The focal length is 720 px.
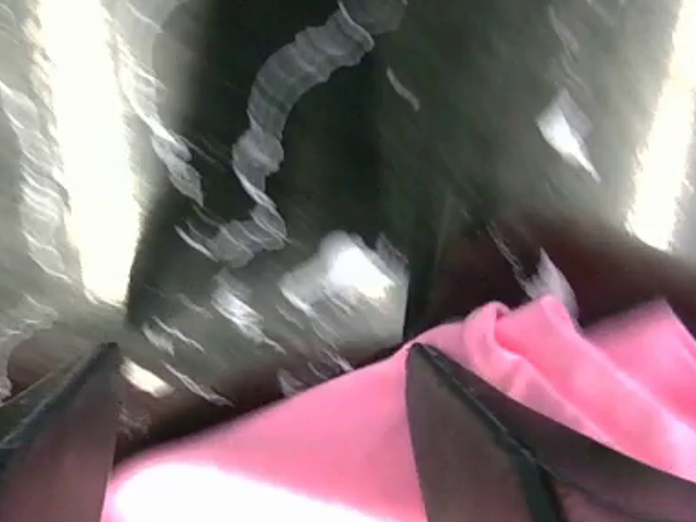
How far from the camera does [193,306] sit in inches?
5.91

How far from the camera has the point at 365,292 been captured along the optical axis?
149 millimetres

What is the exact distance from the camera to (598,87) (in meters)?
0.13

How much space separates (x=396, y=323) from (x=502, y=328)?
0.02 m

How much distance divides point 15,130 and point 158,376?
62 mm

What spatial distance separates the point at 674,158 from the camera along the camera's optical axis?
0.14 m

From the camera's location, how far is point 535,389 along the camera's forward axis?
0.14 m

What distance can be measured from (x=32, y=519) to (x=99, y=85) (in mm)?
75

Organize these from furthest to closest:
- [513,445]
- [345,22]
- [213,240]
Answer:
[213,240]
[345,22]
[513,445]

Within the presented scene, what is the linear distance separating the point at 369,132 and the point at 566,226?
0.140 feet

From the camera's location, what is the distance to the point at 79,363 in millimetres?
127

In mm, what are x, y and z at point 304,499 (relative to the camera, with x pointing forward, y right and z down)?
(161, -10, 54)

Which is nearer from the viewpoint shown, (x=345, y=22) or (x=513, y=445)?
(x=513, y=445)

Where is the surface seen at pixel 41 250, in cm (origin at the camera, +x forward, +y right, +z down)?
(14.3, -6.3, -0.2)

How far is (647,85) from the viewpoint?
0.13 m

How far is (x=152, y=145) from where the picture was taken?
0.13 metres

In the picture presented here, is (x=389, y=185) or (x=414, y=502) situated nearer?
(x=389, y=185)

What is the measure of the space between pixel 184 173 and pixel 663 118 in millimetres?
87

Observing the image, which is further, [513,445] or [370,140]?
[370,140]

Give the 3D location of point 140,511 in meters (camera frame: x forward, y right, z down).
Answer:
(0.166, -0.050, 0.060)

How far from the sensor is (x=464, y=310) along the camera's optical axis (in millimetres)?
152

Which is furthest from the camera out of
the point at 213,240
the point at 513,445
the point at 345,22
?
the point at 213,240

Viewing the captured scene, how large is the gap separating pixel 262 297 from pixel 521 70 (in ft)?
0.22
